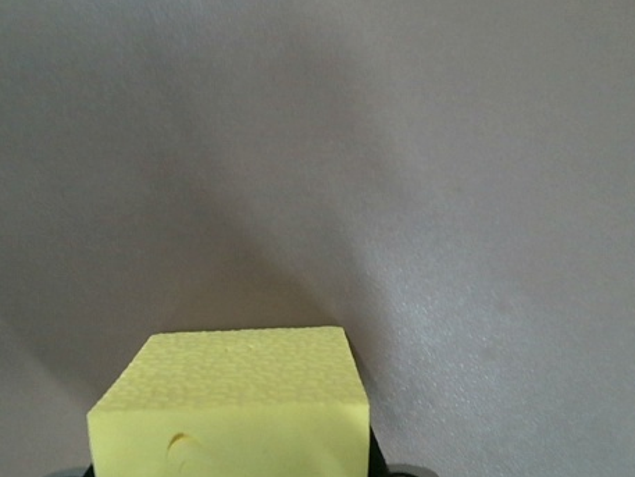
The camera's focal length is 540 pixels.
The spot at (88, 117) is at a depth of 6.2 in.
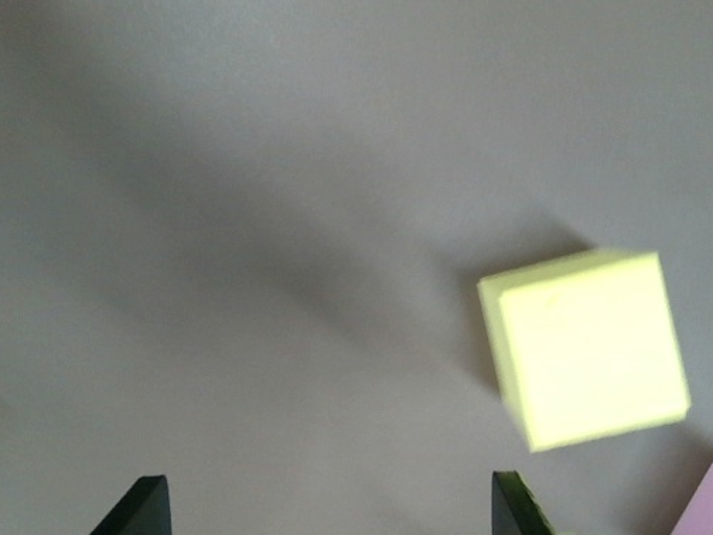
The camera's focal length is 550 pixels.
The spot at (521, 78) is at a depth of 9.9 in.
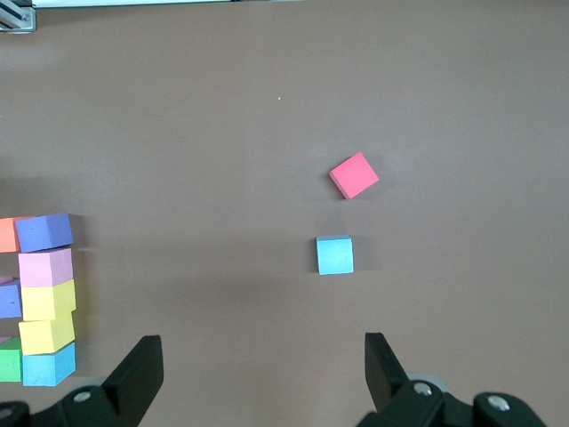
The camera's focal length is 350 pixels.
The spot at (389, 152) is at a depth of 25.1 in.
